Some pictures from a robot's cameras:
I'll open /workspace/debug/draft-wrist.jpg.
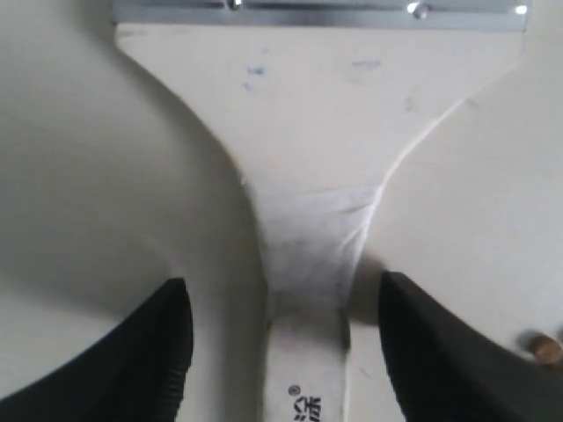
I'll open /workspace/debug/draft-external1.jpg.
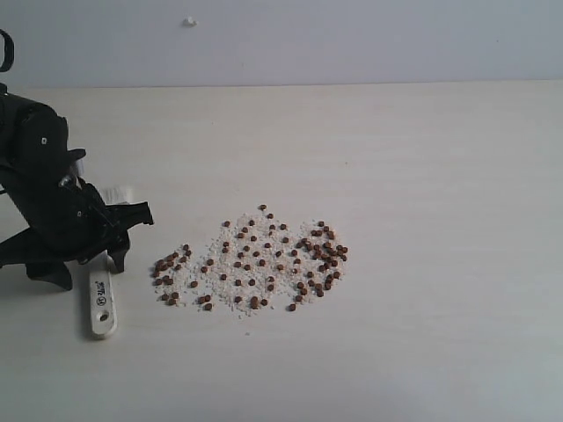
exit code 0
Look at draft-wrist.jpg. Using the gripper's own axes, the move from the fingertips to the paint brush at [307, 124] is 0 centimeters to the right, 5 centimeters up and 0 centimeters back.
